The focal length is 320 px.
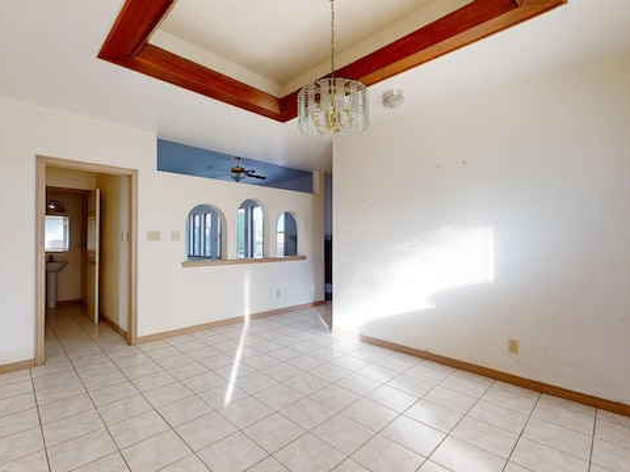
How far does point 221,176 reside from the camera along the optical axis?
7.29 metres

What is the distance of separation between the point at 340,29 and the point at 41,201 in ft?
10.1

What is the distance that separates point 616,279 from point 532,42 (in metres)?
1.73

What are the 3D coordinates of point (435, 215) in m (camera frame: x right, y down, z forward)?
(1.15, -0.20, 3.26)

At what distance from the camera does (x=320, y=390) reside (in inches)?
102

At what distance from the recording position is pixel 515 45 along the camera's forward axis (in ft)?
7.34

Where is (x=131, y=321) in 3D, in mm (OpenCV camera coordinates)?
(-2065, 964, 3446)

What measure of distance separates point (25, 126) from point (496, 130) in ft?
13.9

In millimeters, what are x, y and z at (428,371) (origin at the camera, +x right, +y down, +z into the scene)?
(1017, 1244, 3051)

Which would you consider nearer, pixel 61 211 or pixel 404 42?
pixel 404 42

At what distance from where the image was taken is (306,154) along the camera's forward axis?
4.73 meters

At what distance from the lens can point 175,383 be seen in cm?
259

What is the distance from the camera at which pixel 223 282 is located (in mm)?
4385

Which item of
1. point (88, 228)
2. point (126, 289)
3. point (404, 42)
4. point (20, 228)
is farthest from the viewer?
point (88, 228)

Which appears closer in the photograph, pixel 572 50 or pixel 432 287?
pixel 572 50

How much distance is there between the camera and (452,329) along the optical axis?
3163 millimetres

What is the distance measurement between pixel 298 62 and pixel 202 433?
3.00 metres

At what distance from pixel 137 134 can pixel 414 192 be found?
309 cm

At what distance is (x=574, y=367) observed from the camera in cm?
259

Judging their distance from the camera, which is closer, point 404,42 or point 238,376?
point 404,42

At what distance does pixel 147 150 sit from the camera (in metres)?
3.56

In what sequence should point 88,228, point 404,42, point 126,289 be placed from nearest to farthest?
point 404,42, point 126,289, point 88,228

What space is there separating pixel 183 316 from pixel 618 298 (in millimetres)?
4099
